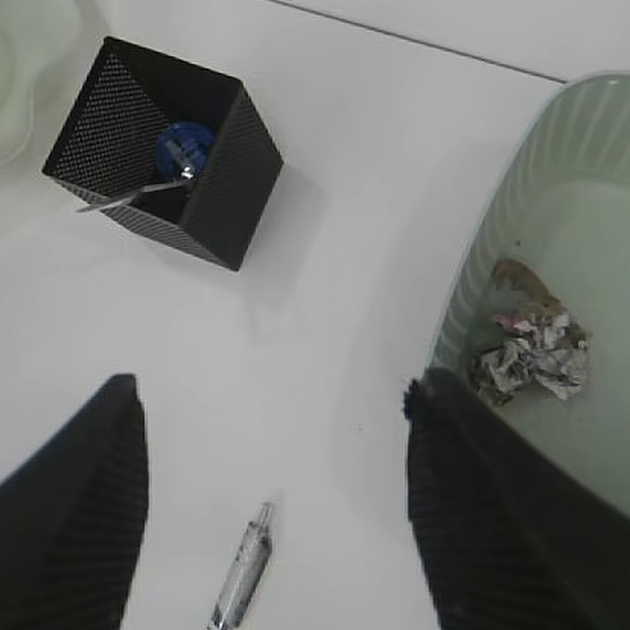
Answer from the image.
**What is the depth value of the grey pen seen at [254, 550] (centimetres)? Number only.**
37.9

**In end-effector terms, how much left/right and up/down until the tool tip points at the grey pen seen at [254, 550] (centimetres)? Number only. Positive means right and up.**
[-0.6, -22.8]

